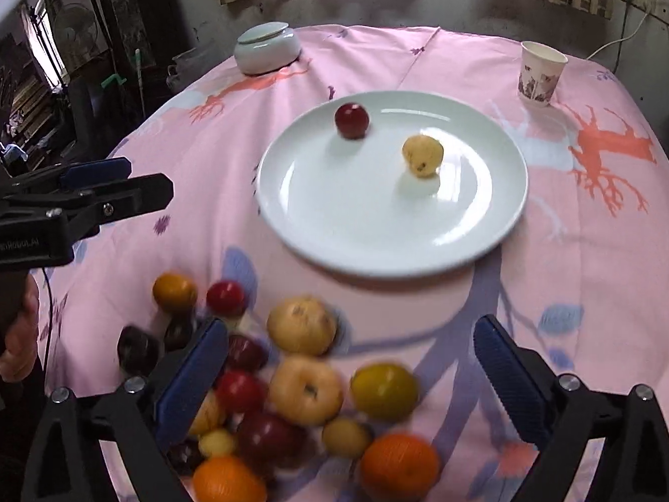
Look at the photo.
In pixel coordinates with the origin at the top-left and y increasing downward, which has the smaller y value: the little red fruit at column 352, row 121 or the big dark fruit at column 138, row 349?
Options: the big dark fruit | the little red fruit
the little red fruit

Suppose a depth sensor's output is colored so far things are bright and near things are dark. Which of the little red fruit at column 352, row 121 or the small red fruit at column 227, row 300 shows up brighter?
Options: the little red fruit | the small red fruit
the little red fruit

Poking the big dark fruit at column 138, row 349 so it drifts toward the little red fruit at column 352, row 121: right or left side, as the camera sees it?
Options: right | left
left

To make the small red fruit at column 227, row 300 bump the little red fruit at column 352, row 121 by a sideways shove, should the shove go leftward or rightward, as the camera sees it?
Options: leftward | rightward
rightward

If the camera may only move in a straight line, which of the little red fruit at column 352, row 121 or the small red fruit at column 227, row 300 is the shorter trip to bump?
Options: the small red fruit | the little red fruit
the small red fruit

